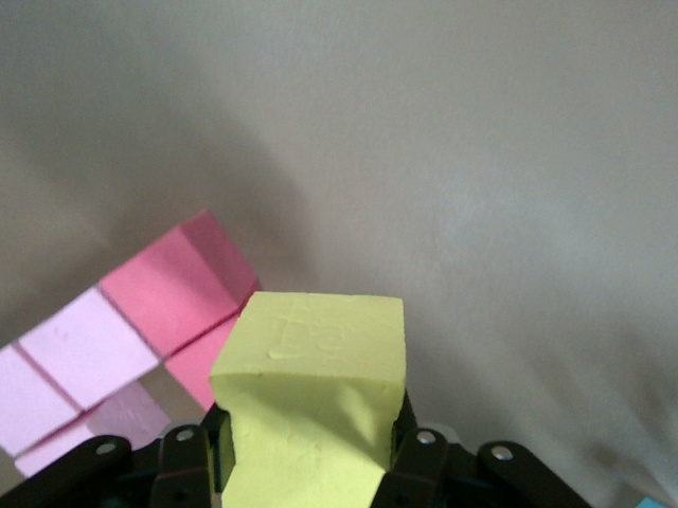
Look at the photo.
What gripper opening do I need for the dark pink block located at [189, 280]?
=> around 8.1 centimeters
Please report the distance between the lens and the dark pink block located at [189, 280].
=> around 24.0 centimeters
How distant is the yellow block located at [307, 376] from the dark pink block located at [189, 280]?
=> around 14.3 centimeters
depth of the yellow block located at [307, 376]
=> around 12.4 centimeters
